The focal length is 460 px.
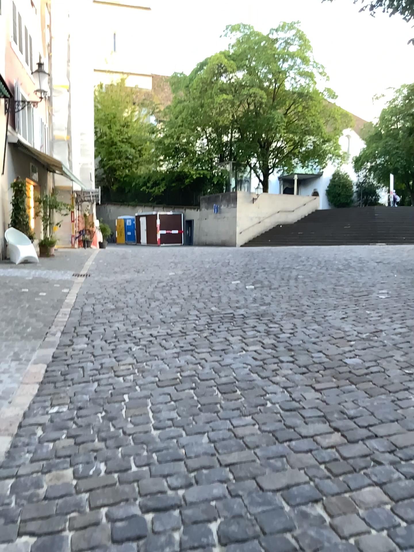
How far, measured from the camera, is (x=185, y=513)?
2012mm

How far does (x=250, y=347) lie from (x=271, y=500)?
2.37m

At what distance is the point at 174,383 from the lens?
139 inches

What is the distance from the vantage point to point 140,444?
8.64 feet

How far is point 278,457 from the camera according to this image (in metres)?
2.44

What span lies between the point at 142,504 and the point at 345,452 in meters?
1.11

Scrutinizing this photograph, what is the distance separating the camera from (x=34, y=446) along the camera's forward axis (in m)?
2.61

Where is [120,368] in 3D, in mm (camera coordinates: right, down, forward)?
(-726, 840, 3914)

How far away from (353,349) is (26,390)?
2.82 metres

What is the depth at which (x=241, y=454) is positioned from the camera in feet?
8.12

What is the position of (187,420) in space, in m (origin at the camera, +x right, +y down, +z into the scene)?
(-0.12, 0.95, 2.91)

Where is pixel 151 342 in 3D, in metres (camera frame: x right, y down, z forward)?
(-0.56, 0.74, 4.67)

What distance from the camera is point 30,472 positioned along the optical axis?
234 cm

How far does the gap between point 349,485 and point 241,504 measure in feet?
1.77

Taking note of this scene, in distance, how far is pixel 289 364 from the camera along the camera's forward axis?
390 centimetres

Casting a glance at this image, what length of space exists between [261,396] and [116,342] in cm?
196

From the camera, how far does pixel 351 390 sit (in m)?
3.30
